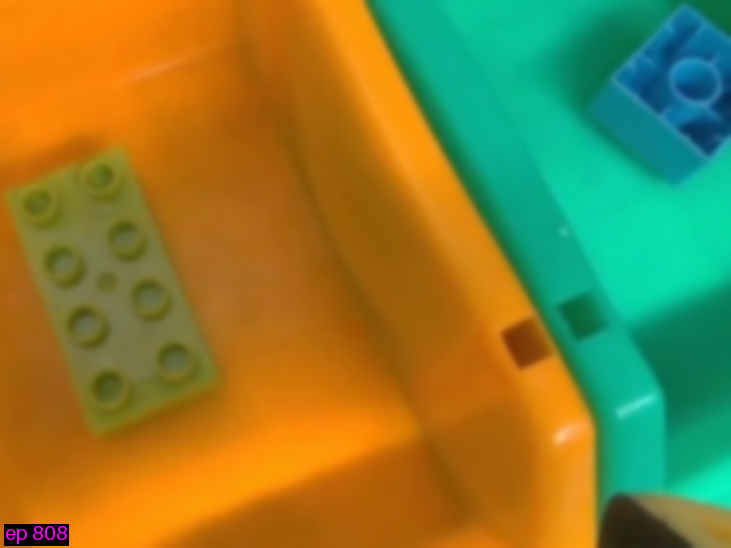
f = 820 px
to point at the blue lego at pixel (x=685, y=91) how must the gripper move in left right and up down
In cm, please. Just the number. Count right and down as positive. [+10.6, -1.4]
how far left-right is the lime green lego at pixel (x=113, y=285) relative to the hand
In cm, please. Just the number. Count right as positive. -3.9
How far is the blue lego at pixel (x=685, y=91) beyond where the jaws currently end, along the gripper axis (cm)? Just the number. 13.7
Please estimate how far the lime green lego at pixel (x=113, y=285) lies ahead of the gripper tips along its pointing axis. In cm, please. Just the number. 9.9
